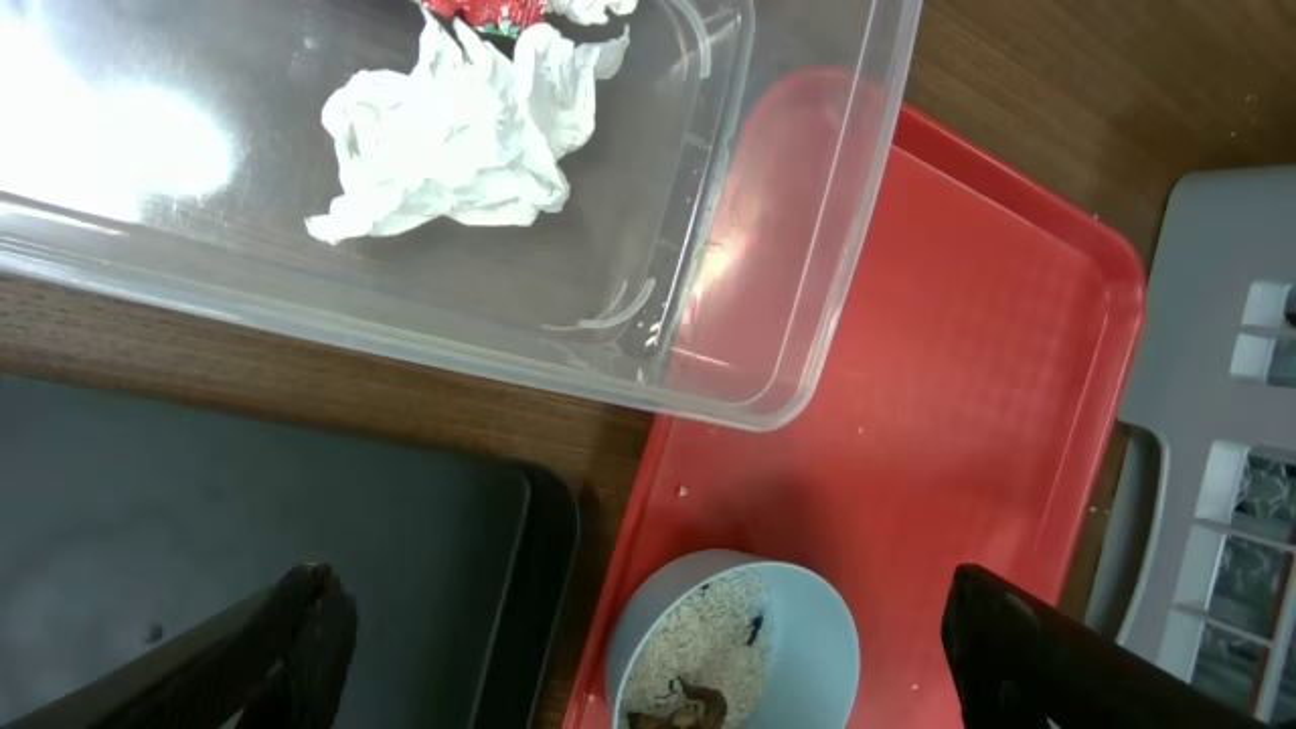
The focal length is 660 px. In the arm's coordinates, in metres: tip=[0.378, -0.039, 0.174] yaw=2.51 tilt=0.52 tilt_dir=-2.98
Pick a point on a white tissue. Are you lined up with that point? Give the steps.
White tissue: at (452, 132)
Where the gripper would land: (476, 409)
Gap right in the image ≈ -0.012 m
Gap up in the image ≈ 0.098 m
Image right, in the arm's axes = (cos(yaw), sin(yaw)) = (cos(2.51), sin(2.51)) = (-0.807, 0.590)
Image up, in the arm's axes = (-sin(yaw), cos(yaw)) = (-0.590, -0.807)
Move = gap right × image right + gap up × image up = -0.012 × (-0.807, 0.590) + 0.098 × (-0.590, -0.807) = (-0.048, -0.086) m
Target = tip + move = (0.378, -0.039) + (-0.048, -0.086) = (0.330, -0.125) m
Distance to move = √((-0.048)² + (-0.086)²) = 0.098 m
Lined up (within 0.02 m)? 0.098 ≥ 0.02, so no
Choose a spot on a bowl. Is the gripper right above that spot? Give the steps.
Bowl: at (813, 679)
Where the gripper would land: (476, 409)
Gap right in the image ≈ 0.153 m
Gap up in the image ≈ -0.137 m
Image right, in the arm's axes = (cos(yaw), sin(yaw)) = (cos(2.51), sin(2.51)) = (-0.807, 0.590)
Image up, in the arm's axes = (-sin(yaw), cos(yaw)) = (-0.590, -0.807)
Move = gap right × image right + gap up × image up = 0.153 × (-0.807, 0.590) + (-0.137) × (-0.590, -0.807) = (-0.043, 0.201) m
Target = tip + move = (0.378, -0.039) + (-0.043, 0.201) = (0.335, 0.162) m
Distance to move = √((-0.043)² + 0.201²) = 0.206 m
Lined up (within 0.02 m)? 0.206 ≥ 0.02, so no
